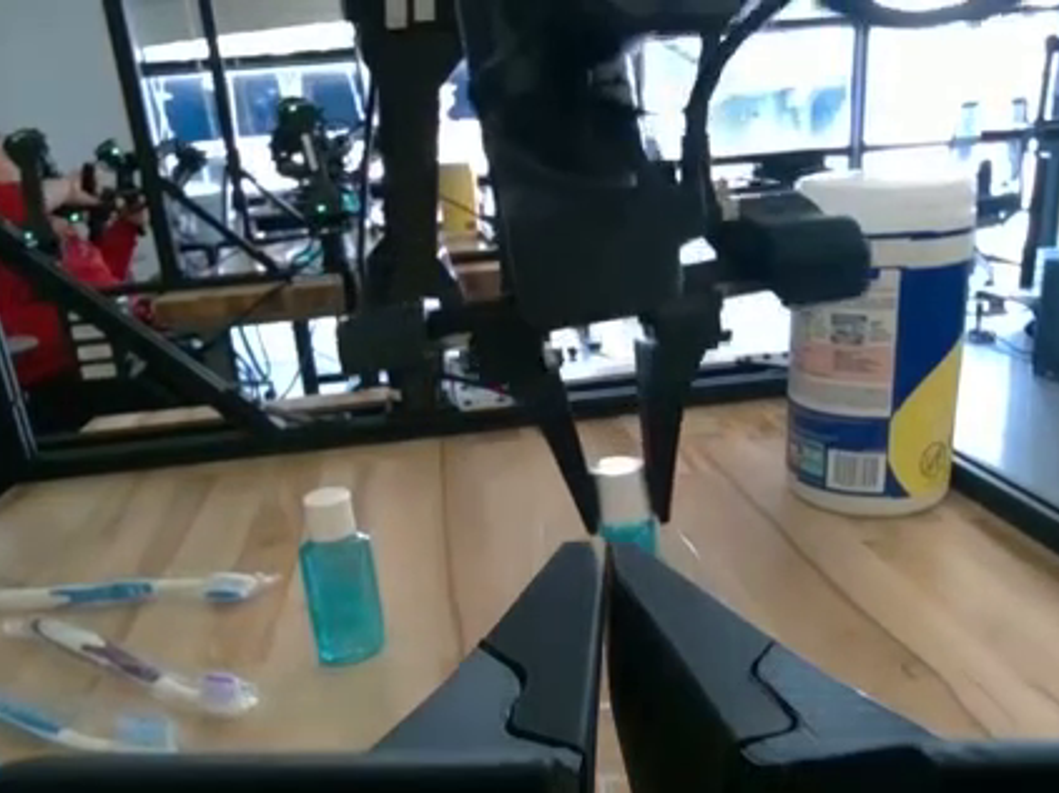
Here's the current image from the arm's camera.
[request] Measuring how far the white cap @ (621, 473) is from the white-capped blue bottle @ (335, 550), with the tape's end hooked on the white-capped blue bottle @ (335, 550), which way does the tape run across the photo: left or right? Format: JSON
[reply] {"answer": "right"}
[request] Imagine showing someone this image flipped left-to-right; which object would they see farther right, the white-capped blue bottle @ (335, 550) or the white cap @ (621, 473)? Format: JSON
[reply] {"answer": "the white-capped blue bottle"}
